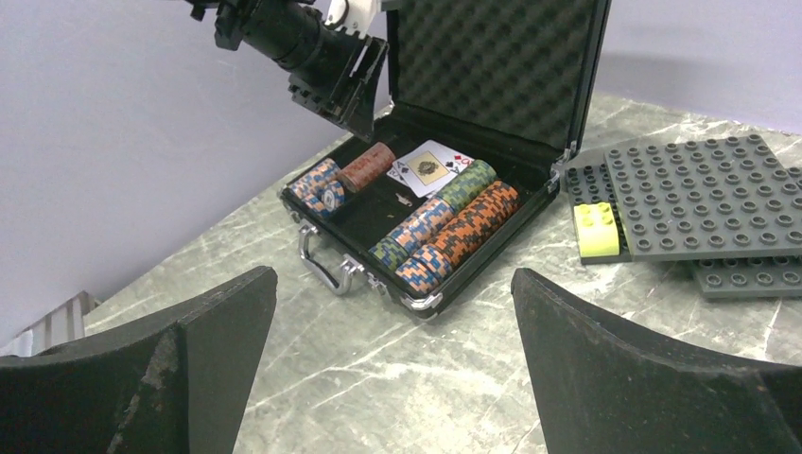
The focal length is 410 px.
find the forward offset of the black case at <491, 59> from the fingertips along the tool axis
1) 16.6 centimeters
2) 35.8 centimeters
2)
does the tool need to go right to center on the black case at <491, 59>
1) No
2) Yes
2)
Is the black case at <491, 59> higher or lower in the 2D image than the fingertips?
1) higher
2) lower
1)
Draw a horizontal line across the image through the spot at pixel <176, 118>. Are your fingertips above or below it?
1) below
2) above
1)
